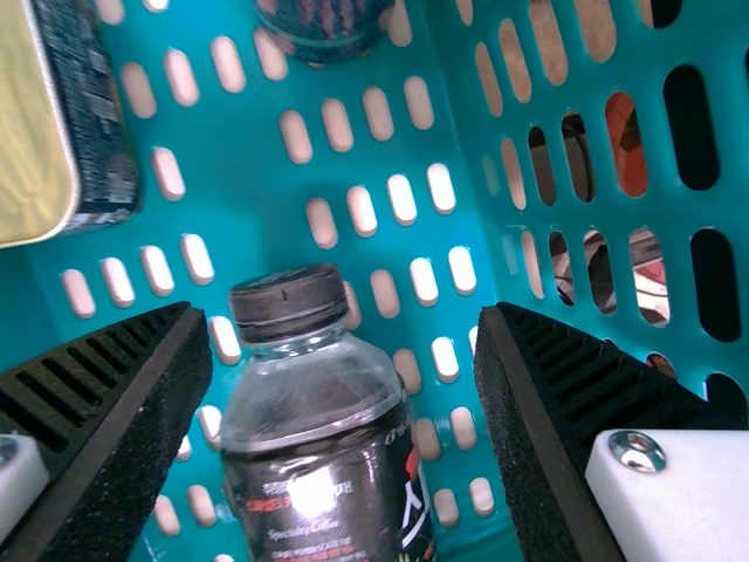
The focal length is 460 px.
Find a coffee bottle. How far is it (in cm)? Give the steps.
Pixel: (322, 470)
Endpoints: (220, 446), (406, 406)
Span in pixels = sqrt((406 - 220)**2 + (446 - 406)**2) = 190 px
Actual span ~ 6.2 cm
Distance = focal length * actual span / span in pixels = 460 * 6.2 / 190 = 15.0 cm
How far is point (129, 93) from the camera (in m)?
0.186
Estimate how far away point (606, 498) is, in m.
0.061
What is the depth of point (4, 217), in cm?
14.2
